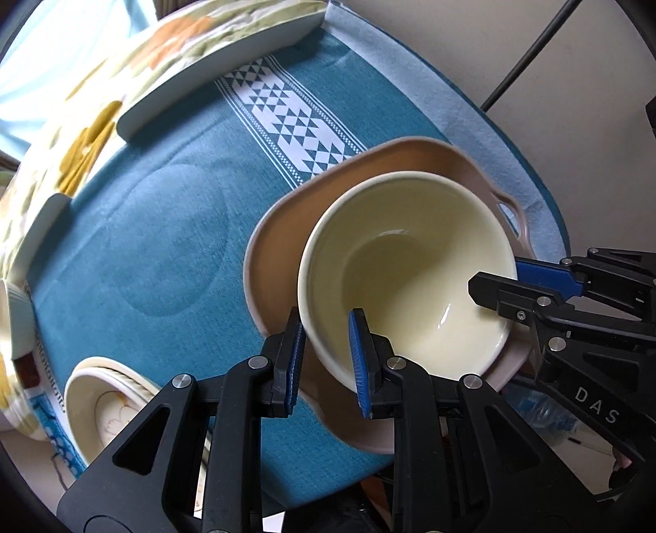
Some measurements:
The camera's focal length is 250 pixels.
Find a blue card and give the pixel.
I can't tell, because I don't see any blue card.
I'd like the distance from the camera to pixel <468, 229>. (in centimeters)
Around 11.6 centimeters.
distance camera pixel <401, 123>
(in centimeters)
Looks like 19.0 centimeters.
